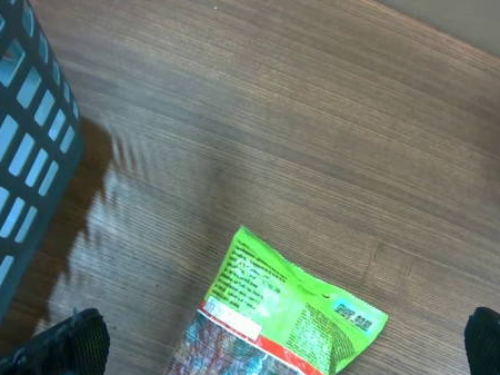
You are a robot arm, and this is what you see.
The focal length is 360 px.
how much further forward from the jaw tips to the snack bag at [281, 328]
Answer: roughly 13.0 centimeters
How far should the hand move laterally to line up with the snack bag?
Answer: left: 0.4 centimeters
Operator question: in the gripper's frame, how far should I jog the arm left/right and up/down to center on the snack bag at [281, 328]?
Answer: left: 0.4 centimeters, then down: 13.2 centimeters
